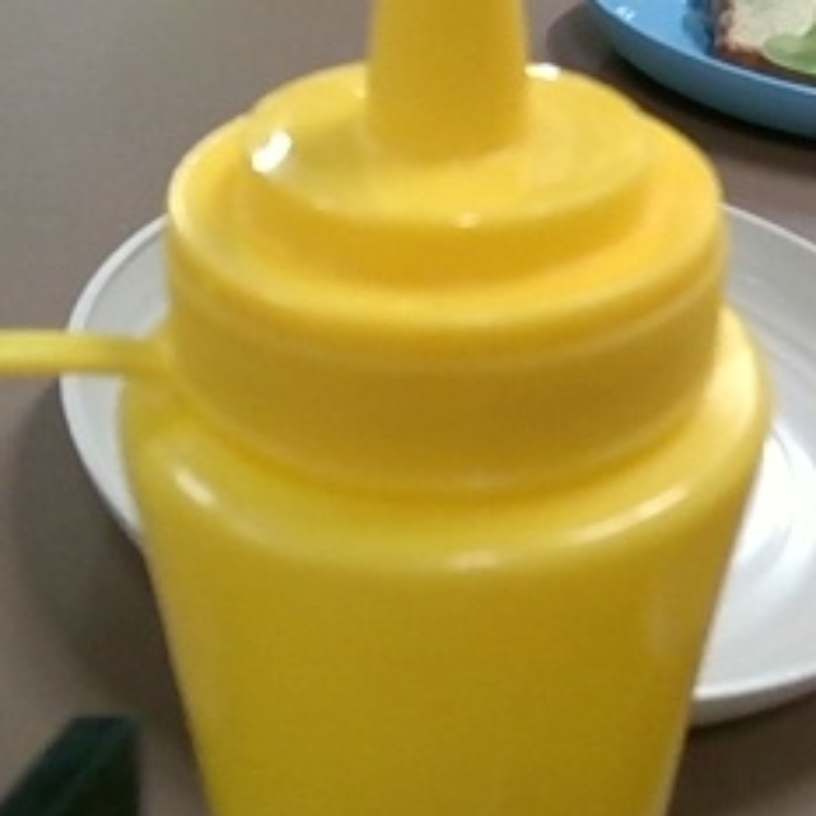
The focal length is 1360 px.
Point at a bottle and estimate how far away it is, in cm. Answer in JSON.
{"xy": [443, 439], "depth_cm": 8.0}
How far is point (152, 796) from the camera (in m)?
0.212
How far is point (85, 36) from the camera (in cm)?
46.5
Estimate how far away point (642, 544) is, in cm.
8.3
